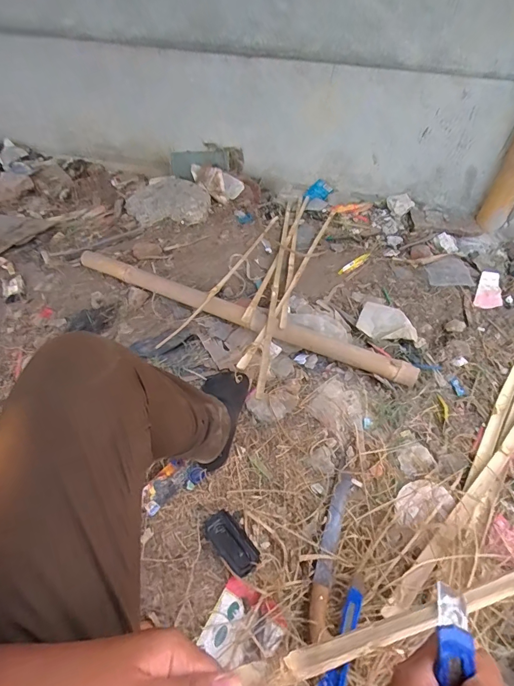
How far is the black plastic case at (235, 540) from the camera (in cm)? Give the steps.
Edges: (209, 516), (253, 570)
True size ~ 12.2 cm
Size in the image = sqrt((253 - 209)**2 + (570 - 516)**2) = 70 px
Focal length ~ 390 px
Depth = focal length * true size / size in the image = 390 * 12.2 / 70 = 68.0 cm
